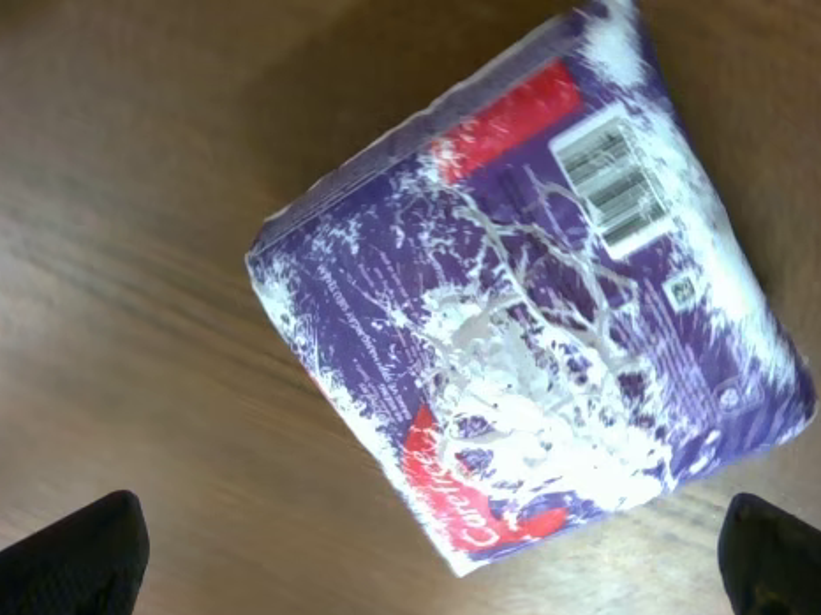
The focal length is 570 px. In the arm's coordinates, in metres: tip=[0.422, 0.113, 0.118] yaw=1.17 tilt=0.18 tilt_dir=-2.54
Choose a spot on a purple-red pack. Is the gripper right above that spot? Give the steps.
Purple-red pack: pixel (508, 289)
Going straight down, the gripper lands at: (462, 376)
Error right in the image ≈ 0.010 m
Error up in the image ≈ 0.024 m
Image right, in the arm's axes = (cos(yaw), sin(yaw)) = (cos(1.17), sin(1.17)) = (0.390, 0.921)
Image up, in the arm's axes = (-sin(yaw), cos(yaw)) = (-0.921, 0.390)
Move = error right × image right + error up × image up = 0.010 × (0.390, 0.921) + 0.024 × (-0.921, 0.390) = (-0.018, 0.019) m
New position = tip + move = (0.422, 0.113) + (-0.018, 0.019) = (0.404, 0.132) m
Distance to move = √((-0.018)² + 0.019²) = 0.026 m
Lined up (within 0.02 m)? 0.026 ≥ 0.02, so no
